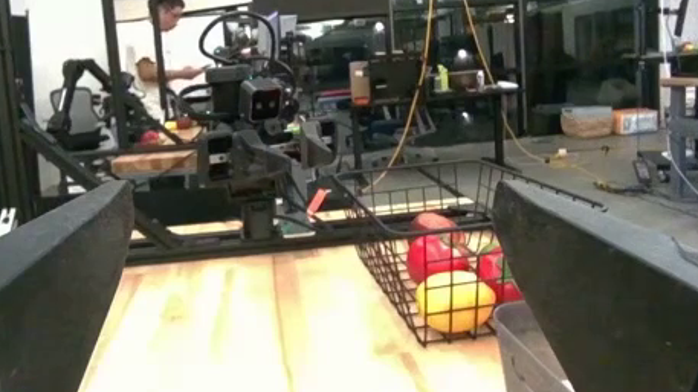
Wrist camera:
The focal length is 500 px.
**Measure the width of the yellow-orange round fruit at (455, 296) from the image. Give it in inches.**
3.0 in

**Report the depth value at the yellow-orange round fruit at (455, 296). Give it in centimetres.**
48.7 cm

